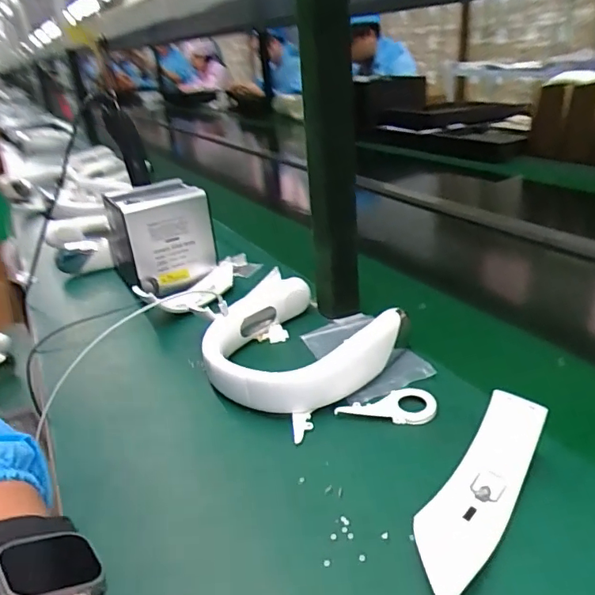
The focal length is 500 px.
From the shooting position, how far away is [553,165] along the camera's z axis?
1311 mm

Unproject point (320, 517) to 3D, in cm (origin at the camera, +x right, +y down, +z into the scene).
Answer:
(1.8, 17.0, 38.9)

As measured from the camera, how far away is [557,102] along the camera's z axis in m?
1.333

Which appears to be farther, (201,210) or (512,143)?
(512,143)

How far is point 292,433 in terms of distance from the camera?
471mm

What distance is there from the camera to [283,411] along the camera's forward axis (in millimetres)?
490

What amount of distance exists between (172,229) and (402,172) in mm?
1139

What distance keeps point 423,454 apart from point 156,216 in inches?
19.04

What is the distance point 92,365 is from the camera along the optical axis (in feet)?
1.993

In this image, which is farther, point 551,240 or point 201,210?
point 551,240

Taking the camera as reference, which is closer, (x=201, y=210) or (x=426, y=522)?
(x=426, y=522)

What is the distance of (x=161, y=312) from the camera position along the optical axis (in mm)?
681

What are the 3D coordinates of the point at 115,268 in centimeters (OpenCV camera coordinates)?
(-31.5, -5.0, 87.2)

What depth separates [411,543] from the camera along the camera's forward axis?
0.361 m

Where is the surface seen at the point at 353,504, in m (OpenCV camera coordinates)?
(0.043, 0.161, 0.392)

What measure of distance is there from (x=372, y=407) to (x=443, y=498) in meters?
0.125

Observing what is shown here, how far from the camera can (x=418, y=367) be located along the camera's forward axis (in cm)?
53.3

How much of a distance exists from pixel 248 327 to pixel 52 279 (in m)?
0.435

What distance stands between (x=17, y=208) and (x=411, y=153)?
112.8 cm

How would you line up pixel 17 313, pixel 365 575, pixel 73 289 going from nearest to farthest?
pixel 365 575, pixel 73 289, pixel 17 313

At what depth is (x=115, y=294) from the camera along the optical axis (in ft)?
2.602

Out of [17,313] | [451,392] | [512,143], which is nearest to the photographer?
[451,392]

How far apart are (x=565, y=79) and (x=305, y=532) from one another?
133.2 cm
